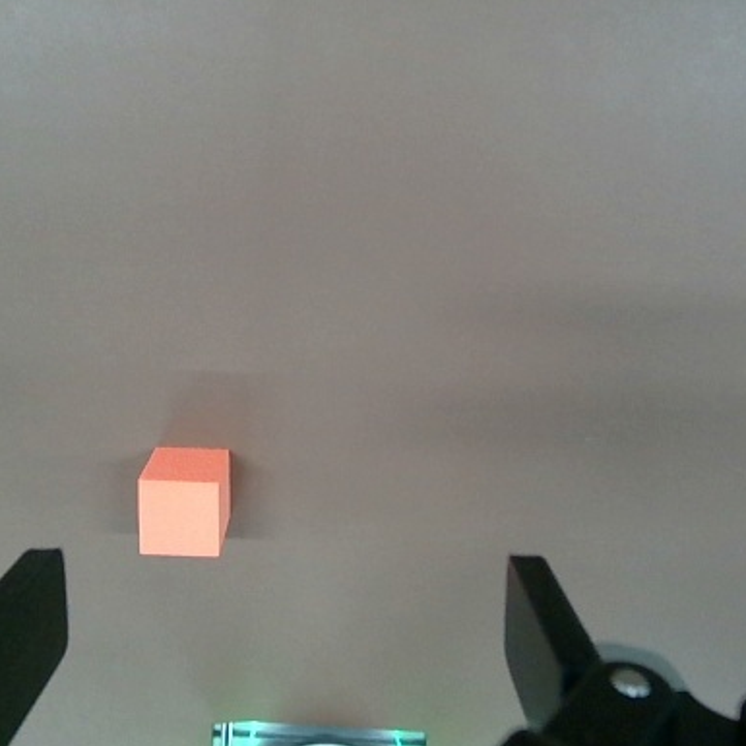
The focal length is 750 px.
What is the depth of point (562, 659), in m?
0.114
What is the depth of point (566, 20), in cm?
53.7
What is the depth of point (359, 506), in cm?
62.8
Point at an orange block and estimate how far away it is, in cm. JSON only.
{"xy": [185, 481], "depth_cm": 56.5}
